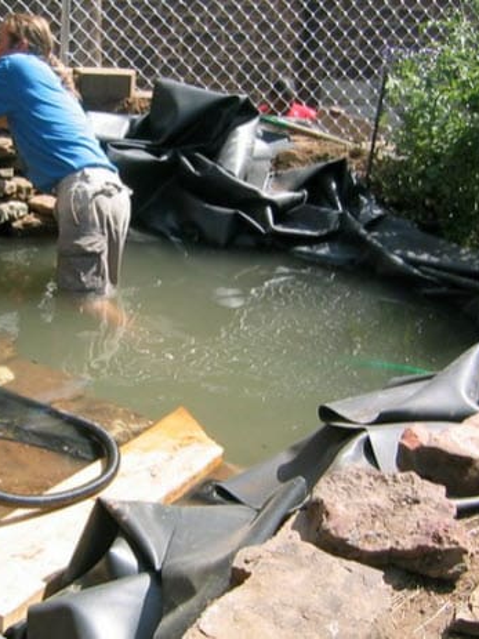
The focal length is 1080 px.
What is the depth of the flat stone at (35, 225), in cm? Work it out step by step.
Edge pixels: (9, 226), (55, 223)
Actual size ≈ 30.3 cm
Apparent size = √((55 - 9)² + (226 - 223)²) = 46 px
Distance from the camera = focal length · actual size / apparent size = 1080 · 30.3 / 46 = 711.4 cm
